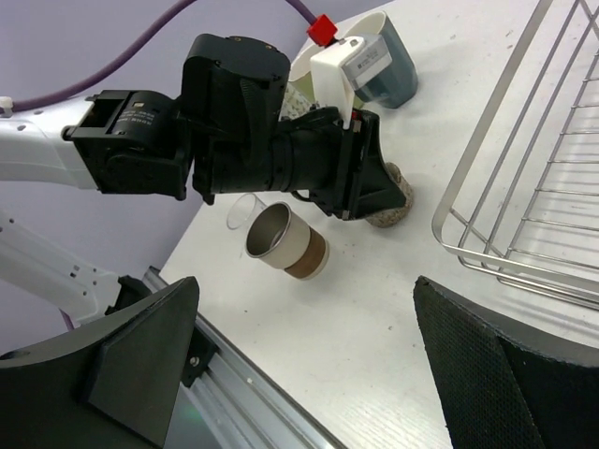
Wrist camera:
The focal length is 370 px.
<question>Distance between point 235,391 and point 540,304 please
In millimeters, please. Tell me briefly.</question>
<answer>Roughly 356 mm.</answer>
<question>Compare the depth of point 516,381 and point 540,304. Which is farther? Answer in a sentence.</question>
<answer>Point 540,304 is further.</answer>
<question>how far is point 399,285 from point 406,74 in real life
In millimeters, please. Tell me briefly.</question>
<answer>Just about 296 mm.</answer>
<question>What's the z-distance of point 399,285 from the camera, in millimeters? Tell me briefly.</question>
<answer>Estimated at 382 mm.</answer>
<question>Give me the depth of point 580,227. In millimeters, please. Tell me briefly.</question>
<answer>Roughly 293 mm from the viewpoint.</answer>
